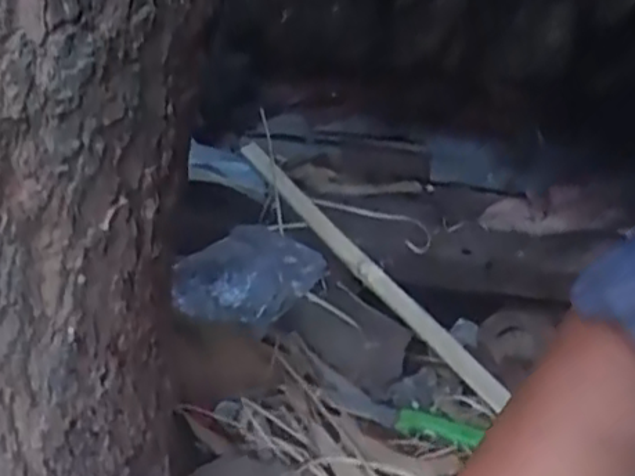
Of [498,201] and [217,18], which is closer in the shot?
[217,18]

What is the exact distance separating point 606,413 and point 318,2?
0.56m

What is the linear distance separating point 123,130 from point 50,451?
0.496 feet

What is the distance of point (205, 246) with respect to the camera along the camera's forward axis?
2.395 ft

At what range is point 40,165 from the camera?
11.91 inches

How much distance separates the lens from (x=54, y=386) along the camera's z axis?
1.129 feet

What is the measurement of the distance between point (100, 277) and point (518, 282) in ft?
1.65

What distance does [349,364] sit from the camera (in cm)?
72.8

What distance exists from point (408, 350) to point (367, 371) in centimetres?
7.5

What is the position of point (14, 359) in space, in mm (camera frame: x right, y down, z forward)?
(-126, 50, 331)

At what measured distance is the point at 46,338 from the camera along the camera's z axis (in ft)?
1.10

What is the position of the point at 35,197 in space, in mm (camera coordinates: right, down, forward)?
(-109, -16, 308)

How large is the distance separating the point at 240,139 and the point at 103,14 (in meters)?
0.68

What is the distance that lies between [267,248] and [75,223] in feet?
1.41

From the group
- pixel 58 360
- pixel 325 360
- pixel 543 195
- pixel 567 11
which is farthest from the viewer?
pixel 567 11

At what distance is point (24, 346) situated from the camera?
0.33m

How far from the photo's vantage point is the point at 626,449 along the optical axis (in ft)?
1.28

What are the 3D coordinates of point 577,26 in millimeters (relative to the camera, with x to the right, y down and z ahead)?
(344, -279, 1051)

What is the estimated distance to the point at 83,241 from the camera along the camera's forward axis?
1.063 ft

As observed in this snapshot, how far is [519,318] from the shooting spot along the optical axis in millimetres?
810

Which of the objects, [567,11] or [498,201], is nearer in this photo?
[498,201]

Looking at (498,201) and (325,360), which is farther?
(498,201)

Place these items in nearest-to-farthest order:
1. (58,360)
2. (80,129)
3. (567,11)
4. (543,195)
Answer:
(80,129), (58,360), (543,195), (567,11)
